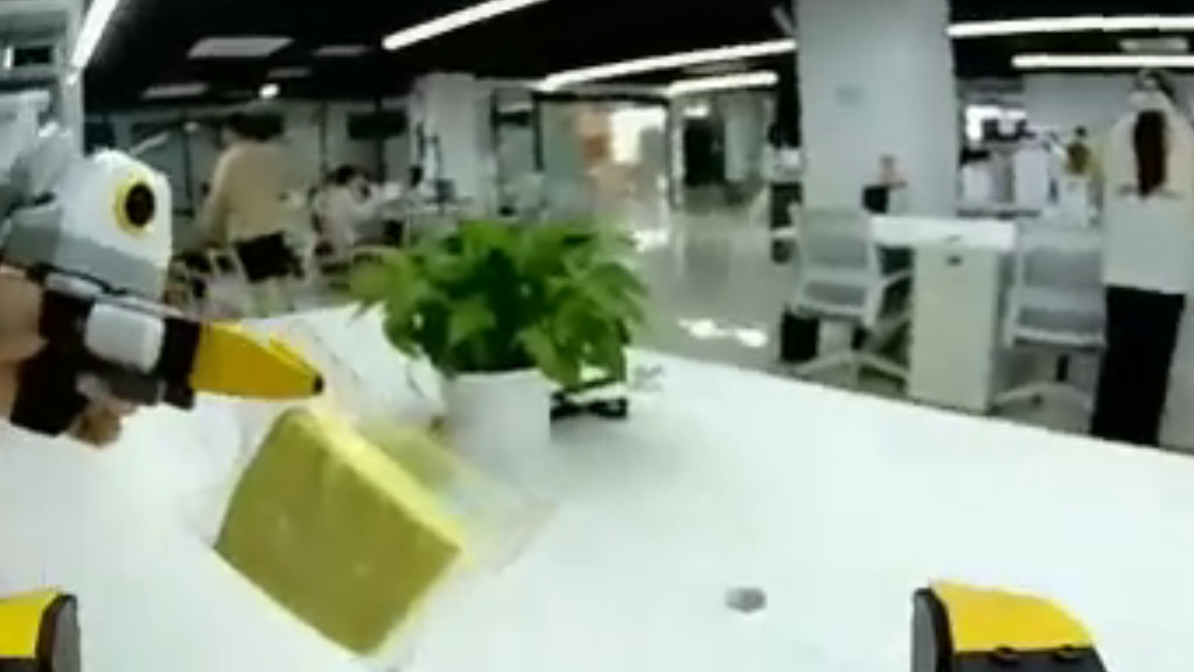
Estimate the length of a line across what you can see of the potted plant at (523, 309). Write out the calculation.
True span ≈ 27.2 cm
Endpoints: (436, 366), (619, 249)
Span in the image = √((619 − 436)² + (366 − 249)²) = 217 px
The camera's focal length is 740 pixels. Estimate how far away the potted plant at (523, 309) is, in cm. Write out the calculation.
Distance = focal length × true span / span in the image = 740 × 27.2 / 217 = 92.8 cm
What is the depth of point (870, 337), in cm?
316.0
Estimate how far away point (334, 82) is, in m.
5.92
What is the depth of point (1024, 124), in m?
5.13
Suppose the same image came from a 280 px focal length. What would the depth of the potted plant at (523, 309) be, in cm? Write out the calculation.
Distance = focal length × true span / span in the image = 280 × 27.2 / 217 = 35.1 cm
